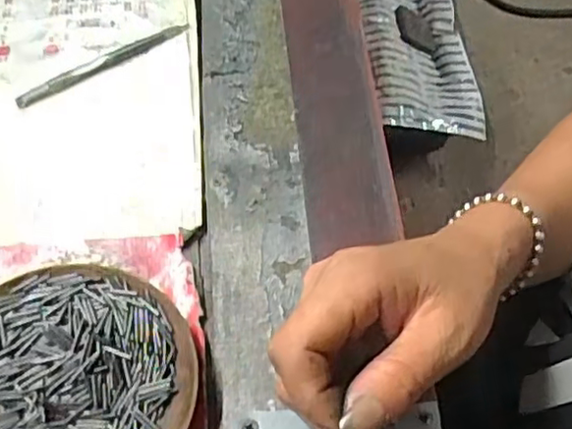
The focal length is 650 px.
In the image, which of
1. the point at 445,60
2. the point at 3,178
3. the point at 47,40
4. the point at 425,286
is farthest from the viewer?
the point at 445,60

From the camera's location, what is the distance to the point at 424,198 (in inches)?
42.95

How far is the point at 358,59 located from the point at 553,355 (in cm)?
20.7

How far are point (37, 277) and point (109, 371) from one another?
2.31 inches

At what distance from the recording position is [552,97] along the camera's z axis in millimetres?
1248

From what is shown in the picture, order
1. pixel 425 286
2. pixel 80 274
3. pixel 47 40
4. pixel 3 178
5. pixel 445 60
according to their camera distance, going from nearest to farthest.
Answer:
1. pixel 425 286
2. pixel 80 274
3. pixel 3 178
4. pixel 47 40
5. pixel 445 60

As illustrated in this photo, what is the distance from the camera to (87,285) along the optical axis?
31.5cm

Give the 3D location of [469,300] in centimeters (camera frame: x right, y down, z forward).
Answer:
(7.4, 3.5, 25.9)

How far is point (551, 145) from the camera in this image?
0.374m

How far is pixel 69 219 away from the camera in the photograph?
343mm

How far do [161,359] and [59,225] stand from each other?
97mm

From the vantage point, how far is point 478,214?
32.0cm

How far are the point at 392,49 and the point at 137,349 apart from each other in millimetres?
908

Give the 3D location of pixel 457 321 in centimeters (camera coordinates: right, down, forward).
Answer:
(6.7, 4.2, 25.1)

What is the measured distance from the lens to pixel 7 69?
0.391m

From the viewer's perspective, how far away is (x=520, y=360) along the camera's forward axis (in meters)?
0.369

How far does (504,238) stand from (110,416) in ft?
0.645

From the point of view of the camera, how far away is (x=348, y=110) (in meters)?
0.384

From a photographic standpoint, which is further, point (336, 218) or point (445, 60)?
point (445, 60)

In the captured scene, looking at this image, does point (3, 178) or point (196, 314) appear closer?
point (196, 314)

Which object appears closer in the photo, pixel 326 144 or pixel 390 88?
pixel 326 144

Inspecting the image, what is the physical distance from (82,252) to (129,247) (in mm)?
23

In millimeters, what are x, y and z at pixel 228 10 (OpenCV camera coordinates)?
(-35, -127, 418)
